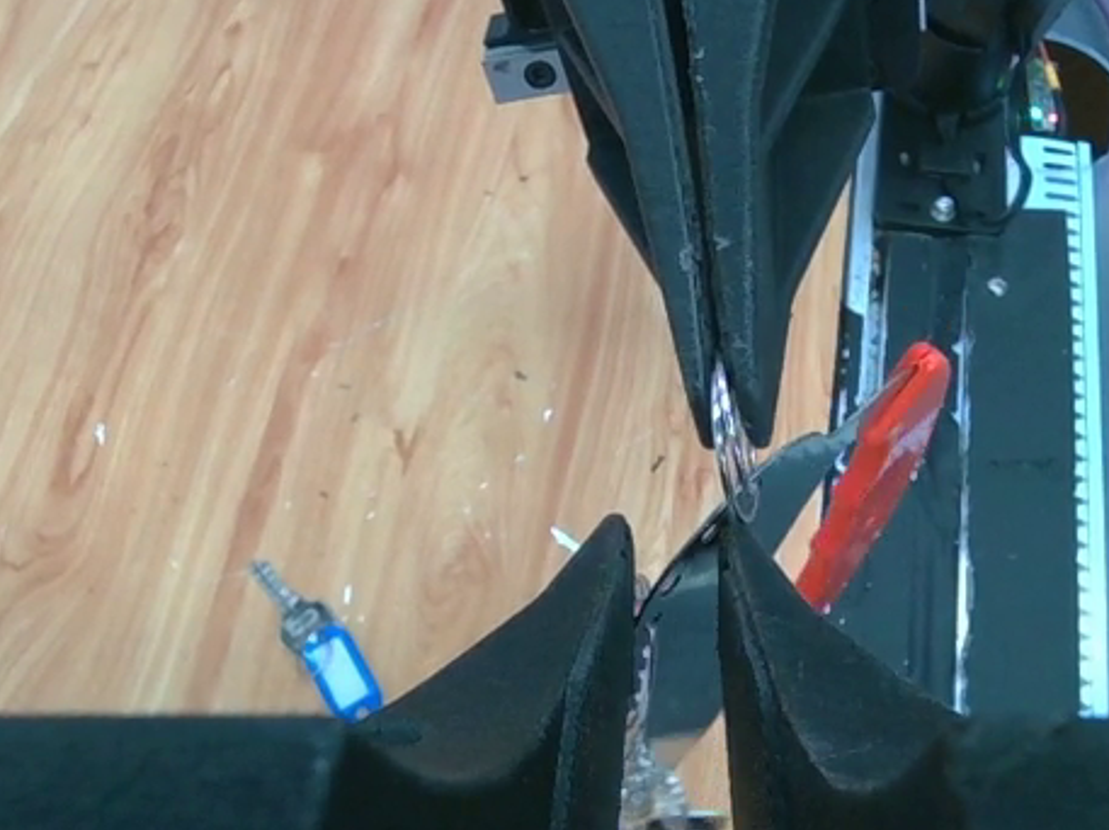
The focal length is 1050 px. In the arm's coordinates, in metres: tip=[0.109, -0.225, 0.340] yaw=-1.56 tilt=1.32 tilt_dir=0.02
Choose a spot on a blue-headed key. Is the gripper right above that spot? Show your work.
Blue-headed key: at (328, 661)
Where the gripper would land: (683, 778)
Gap right in the image ≈ -0.157 m
Gap up in the image ≈ 0.045 m
Image right, in the arm's axes = (cos(yaw), sin(yaw)) = (cos(-1.56), sin(-1.56)) = (0.011, -1.000)
Image up, in the arm's axes = (-sin(yaw), cos(yaw)) = (1.000, 0.011)
Move = gap right * image right + gap up * image up = -0.157 * (0.011, -1.000) + 0.045 * (1.000, 0.011) = (0.043, 0.157) m
Goal = tip + move = (0.109, -0.225) + (0.043, 0.157) = (0.152, -0.068) m
Distance to move = sqrt(0.043^2 + 0.157^2) = 0.163 m
Lined up (within 0.02 m)? 0.163 >= 0.02, so no
